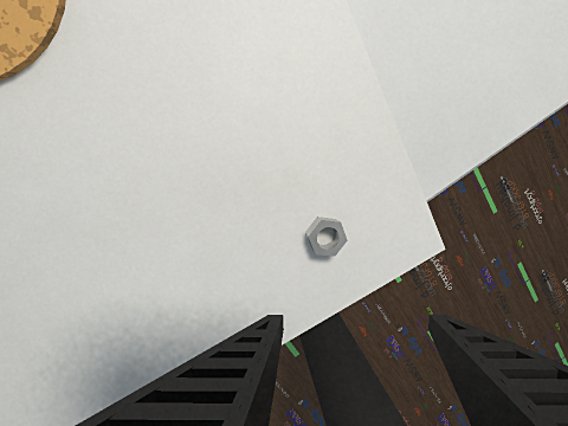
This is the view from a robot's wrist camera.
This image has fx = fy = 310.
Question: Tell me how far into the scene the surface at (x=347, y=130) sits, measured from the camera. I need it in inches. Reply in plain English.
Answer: The distance between the lens and the surface at (x=347, y=130) is 5.4 in.

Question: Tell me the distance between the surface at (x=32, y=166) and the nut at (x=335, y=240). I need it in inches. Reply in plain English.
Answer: As the crow flies, the surface at (x=32, y=166) to the nut at (x=335, y=240) is 4.9 in.

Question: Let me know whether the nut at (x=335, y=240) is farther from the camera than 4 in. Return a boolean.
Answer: True

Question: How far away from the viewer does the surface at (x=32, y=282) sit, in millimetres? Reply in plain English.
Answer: The estimated depth of the surface at (x=32, y=282) from the camera is 135 mm.

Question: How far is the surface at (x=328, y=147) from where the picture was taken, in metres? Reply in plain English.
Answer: The estimated depth of the surface at (x=328, y=147) from the camera is 0.139 m.

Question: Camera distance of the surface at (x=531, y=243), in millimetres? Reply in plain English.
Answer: Along the camera's viewing axis, the surface at (x=531, y=243) is 877 mm out.

